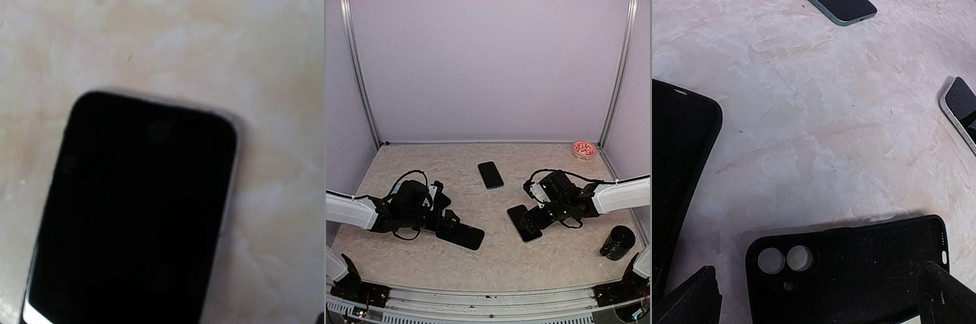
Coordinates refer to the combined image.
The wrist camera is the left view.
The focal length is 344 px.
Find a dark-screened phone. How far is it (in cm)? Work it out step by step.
Location: (137, 215)
Edges: (46, 203), (217, 240)
Span in pixels = √((217 - 46)² + (240 - 203)²) = 175 px
Real span ≈ 7.0 cm
Distance = focal length · real span / span in pixels = 344 · 7.0 / 175 = 13.8 cm
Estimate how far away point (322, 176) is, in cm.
13.9
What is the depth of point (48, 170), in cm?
14.6
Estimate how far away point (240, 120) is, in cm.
14.6
